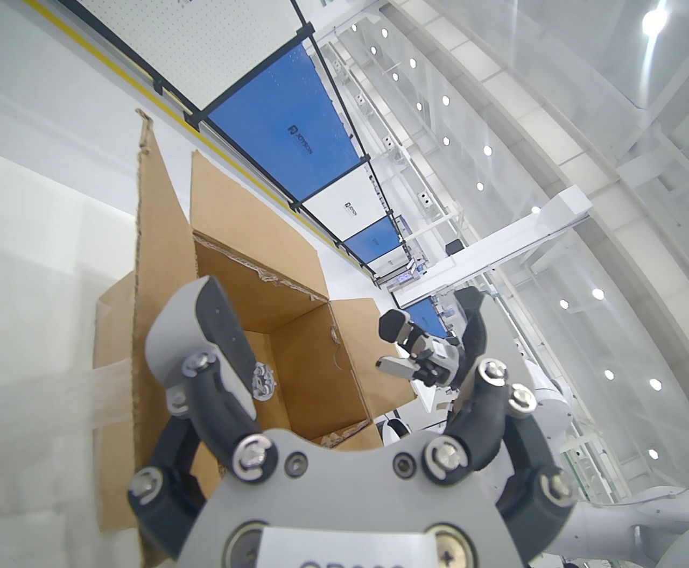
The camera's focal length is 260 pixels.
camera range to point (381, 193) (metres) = 3.62
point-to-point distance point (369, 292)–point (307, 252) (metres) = 4.51
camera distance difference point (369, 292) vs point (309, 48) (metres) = 3.01
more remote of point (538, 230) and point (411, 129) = point (411, 129)
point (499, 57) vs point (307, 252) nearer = point (307, 252)
